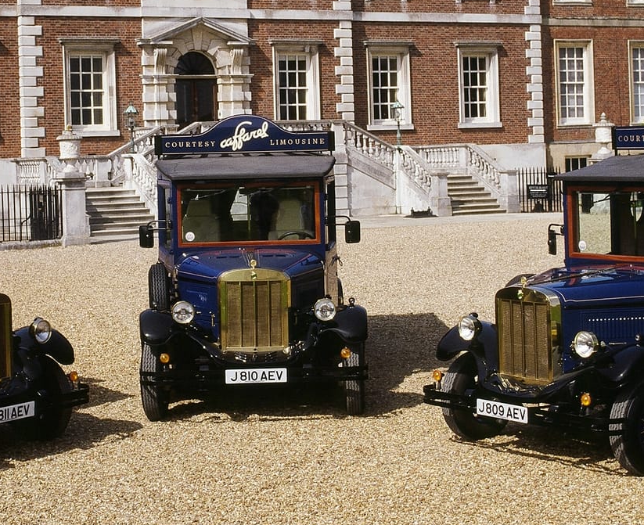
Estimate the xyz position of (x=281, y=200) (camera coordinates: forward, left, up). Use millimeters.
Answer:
(12945, 406, 615)

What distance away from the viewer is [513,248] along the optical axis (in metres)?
24.4

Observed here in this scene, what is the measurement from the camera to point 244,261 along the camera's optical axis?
40.3 ft

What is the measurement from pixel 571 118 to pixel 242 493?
31.7 m

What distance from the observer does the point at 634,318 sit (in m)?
10.0

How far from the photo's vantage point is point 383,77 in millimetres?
36146

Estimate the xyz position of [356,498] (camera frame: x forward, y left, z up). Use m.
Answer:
(9.36, -0.23, -1.64)

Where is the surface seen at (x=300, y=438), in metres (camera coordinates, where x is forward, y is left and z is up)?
(11.27, 0.19, -1.49)

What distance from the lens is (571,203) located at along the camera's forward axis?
11220 millimetres

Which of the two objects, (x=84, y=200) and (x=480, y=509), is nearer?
(x=480, y=509)

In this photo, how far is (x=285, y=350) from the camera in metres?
11.9

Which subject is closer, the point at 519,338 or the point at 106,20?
the point at 519,338

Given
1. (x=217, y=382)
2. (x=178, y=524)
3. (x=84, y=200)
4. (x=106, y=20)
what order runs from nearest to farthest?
(x=178, y=524) < (x=217, y=382) < (x=84, y=200) < (x=106, y=20)

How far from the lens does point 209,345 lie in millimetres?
11835

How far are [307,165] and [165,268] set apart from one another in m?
1.77

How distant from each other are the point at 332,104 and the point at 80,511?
26.7 m

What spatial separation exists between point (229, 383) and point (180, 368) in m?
0.49

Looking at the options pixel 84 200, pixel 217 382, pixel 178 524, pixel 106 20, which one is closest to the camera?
pixel 178 524

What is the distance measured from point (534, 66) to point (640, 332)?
29.0 metres

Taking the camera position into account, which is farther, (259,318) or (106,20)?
(106,20)

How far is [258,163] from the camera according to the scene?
1314 cm

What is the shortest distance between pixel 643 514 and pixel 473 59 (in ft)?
97.3

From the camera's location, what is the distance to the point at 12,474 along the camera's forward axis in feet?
33.0
